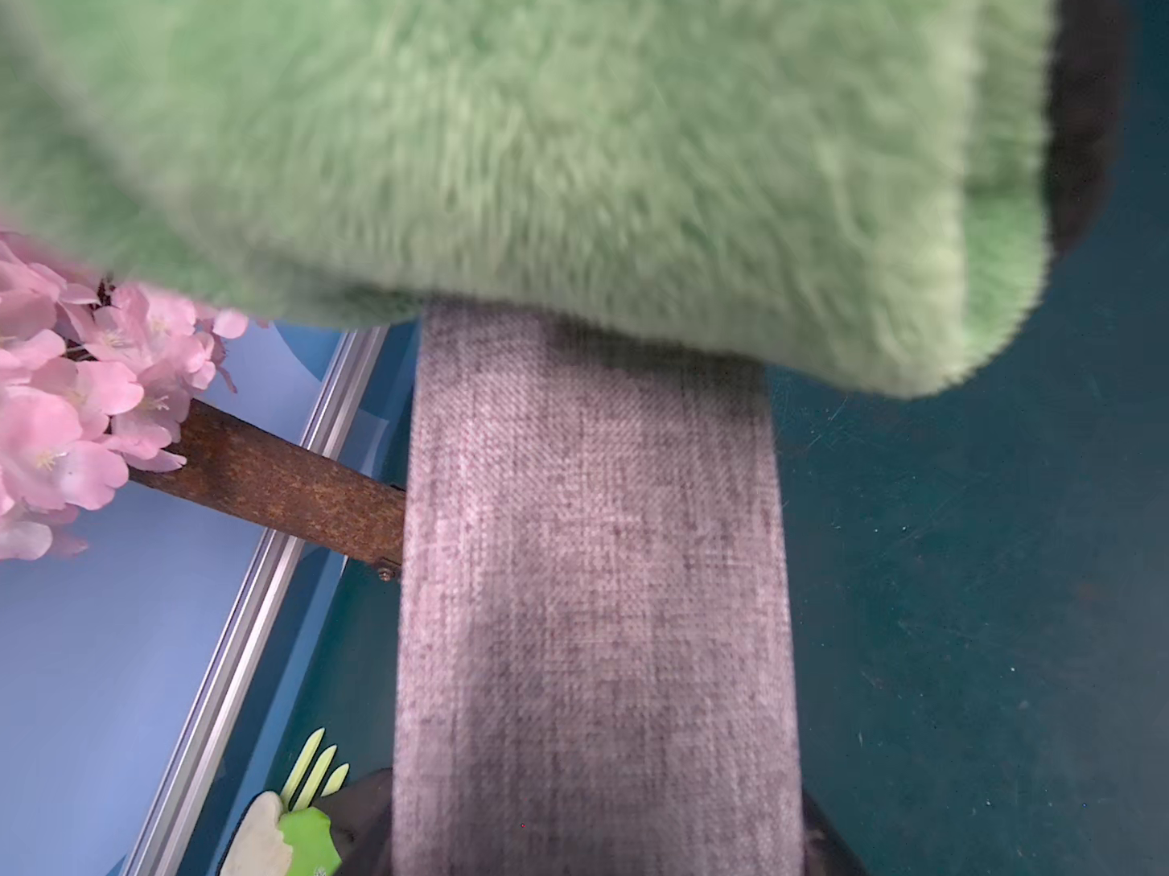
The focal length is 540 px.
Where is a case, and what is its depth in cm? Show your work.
Location: (596, 623)
Edges: (401, 611), (788, 611)
Size in the image = 788 - 401 = 387 px
Actual size ≈ 5.3 cm
Distance = focal length × actual size / size in the image = 540 × 5.3 / 387 = 7.4 cm
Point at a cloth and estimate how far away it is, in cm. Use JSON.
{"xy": [500, 136], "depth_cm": 5.0}
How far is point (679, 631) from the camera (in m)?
0.070
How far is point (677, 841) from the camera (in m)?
0.066
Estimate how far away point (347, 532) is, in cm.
34.2
